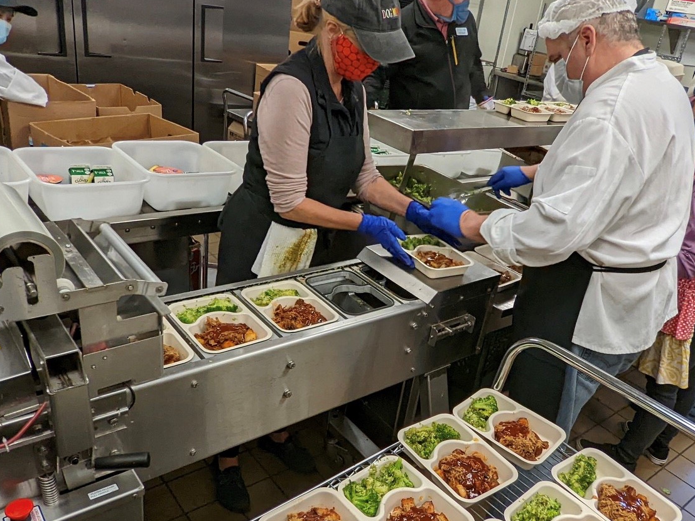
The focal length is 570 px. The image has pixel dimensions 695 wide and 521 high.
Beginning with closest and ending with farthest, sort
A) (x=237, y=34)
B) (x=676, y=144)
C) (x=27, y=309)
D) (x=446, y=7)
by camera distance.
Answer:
(x=27, y=309)
(x=676, y=144)
(x=446, y=7)
(x=237, y=34)

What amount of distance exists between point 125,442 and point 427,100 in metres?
2.98

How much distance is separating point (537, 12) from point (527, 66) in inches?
49.2

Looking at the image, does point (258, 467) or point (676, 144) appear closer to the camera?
point (676, 144)

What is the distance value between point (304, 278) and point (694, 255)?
1651mm

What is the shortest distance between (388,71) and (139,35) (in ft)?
8.29

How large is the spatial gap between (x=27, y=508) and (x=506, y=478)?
1.21m

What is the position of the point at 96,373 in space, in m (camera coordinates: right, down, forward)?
(-0.55, 0.25, 1.26)

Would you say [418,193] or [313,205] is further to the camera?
[418,193]

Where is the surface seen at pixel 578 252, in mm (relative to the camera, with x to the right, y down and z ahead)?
(787, -27, 1922)

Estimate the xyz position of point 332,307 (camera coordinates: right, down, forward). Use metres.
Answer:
(-0.05, 0.16, 1.89)

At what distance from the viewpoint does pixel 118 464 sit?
1241 mm

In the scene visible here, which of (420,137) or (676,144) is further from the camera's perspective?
(420,137)

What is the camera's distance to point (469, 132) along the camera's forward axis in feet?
8.19

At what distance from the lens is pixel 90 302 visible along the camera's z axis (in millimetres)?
1150

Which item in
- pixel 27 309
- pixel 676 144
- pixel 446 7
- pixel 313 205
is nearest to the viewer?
pixel 27 309

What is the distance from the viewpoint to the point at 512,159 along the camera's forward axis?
10.9 feet

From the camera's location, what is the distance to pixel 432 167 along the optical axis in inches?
118

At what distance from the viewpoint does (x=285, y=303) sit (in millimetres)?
1914

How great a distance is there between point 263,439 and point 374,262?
1175mm

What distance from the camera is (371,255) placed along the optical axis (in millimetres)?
2181

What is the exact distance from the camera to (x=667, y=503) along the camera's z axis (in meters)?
1.60

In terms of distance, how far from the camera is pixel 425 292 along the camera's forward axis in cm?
200
